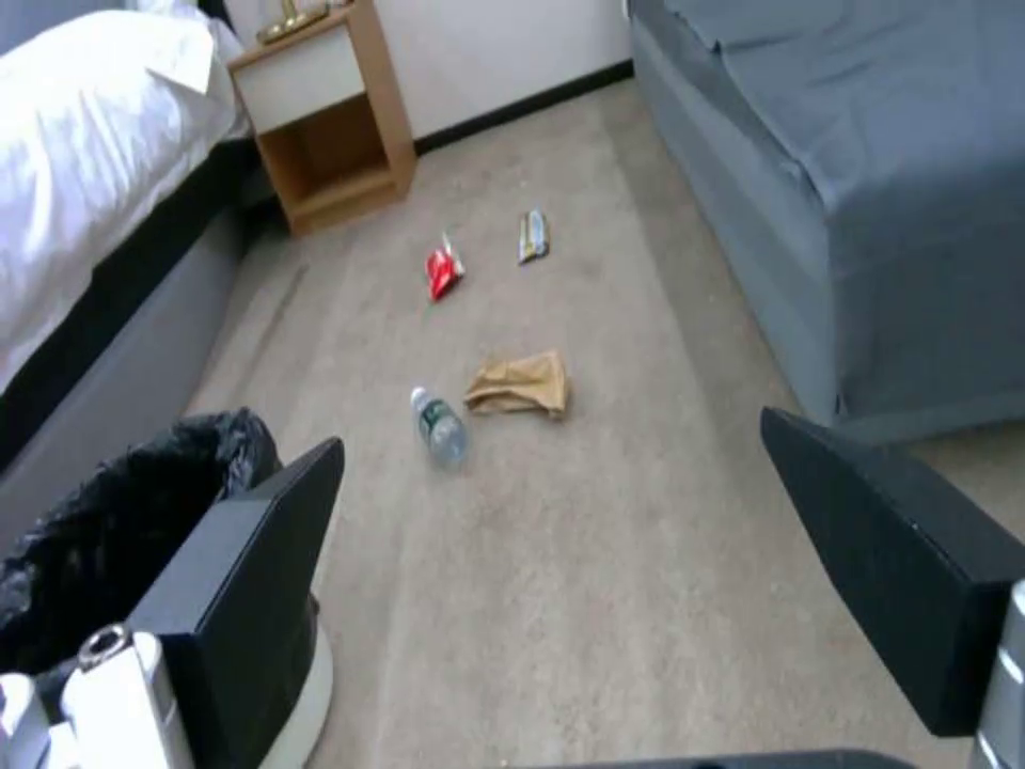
What's the bottle's width?
A. 6.1 centimetres B. 9.2 centimetres
A. 6.1 centimetres
Is the red packet or the bottle the nearer one?
A. the red packet B. the bottle
B. the bottle
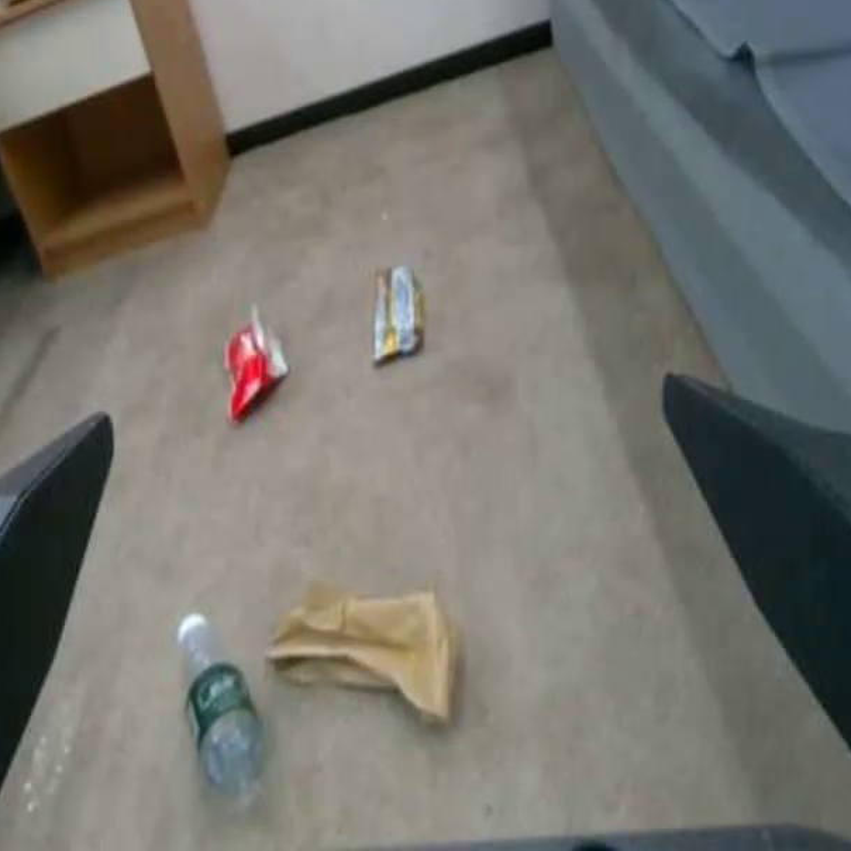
Is the nightstand or the brown paper the nearer one?
A. the brown paper B. the nightstand
A. the brown paper
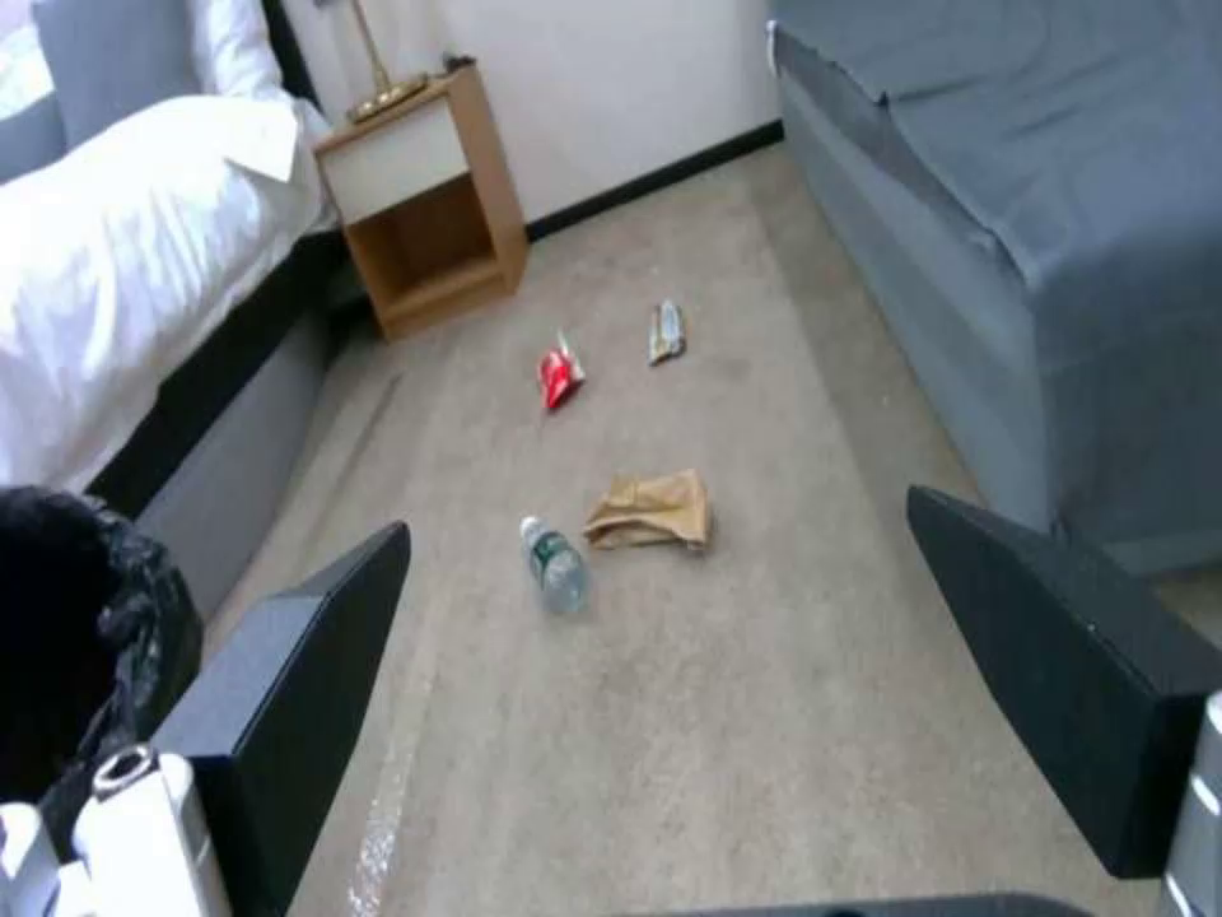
Is the brown paper or the nightstand the nearer one?
A. the nightstand B. the brown paper
B. the brown paper
